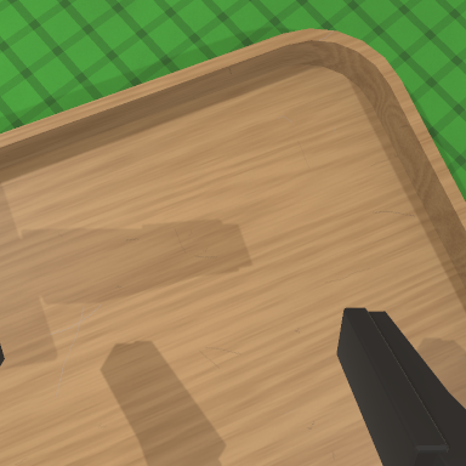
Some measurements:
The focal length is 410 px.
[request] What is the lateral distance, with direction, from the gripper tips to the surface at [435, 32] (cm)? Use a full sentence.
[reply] Laterally, the surface at [435, 32] lies away from the gripper tips by 10.7 centimetres to the right.
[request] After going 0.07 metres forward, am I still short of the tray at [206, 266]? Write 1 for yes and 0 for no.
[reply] 0
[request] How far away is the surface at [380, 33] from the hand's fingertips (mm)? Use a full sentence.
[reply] Right now, the surface at [380, 33] is 154 millimetres from the gripper tips.
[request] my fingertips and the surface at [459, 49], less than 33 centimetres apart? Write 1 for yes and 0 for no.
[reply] 1
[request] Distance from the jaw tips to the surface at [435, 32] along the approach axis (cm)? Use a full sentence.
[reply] Depth-wise, along the approach, the surface at [435, 32] lies in front of the fingers by 11.0 centimetres.
